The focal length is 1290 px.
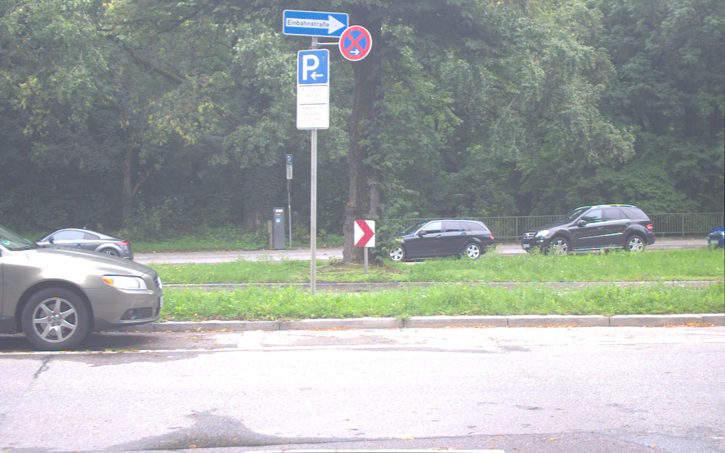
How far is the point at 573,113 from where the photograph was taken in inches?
1981

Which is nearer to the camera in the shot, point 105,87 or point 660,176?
point 105,87

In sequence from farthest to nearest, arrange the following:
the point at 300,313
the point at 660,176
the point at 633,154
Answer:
the point at 660,176, the point at 633,154, the point at 300,313

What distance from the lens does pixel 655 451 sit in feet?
26.2

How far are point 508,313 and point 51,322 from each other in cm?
536

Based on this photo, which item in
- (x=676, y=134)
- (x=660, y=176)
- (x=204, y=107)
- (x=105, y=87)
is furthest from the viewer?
(x=676, y=134)

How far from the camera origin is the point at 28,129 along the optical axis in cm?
4996

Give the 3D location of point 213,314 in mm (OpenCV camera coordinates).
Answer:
(-1703, 1064, 14983)

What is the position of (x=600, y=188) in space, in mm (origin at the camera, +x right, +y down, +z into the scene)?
(10596, -1448, 57096)

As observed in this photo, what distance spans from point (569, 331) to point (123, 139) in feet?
140

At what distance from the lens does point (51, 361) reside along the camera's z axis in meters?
12.6

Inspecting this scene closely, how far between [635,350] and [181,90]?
43.7 meters

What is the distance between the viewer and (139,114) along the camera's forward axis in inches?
1894

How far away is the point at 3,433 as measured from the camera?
8.70 metres

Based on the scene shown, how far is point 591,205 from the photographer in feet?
189

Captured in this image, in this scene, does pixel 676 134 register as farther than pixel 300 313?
Yes

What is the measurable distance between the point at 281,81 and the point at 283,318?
29.7 metres

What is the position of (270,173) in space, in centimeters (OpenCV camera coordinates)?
(-359, -192, 5212)

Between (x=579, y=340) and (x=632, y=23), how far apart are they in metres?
55.4

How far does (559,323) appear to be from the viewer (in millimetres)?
15046

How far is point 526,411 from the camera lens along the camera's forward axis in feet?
31.1

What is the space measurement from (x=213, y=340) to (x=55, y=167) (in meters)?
37.2
